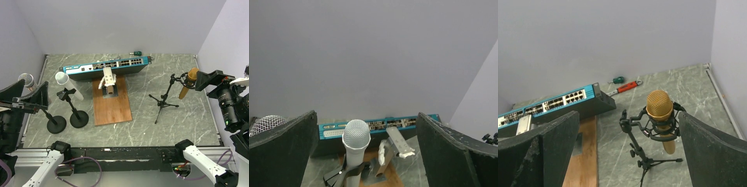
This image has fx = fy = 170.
Aligning the TCP with the black tripod stand at pixel (641, 149) requires a shift to the right.
Straight-line range from the fingertips to the gold microphone at pixel (659, 105): 15.4 centimeters.
The black tripod stand at pixel (641, 149) sits 47.2 centimeters from the camera.
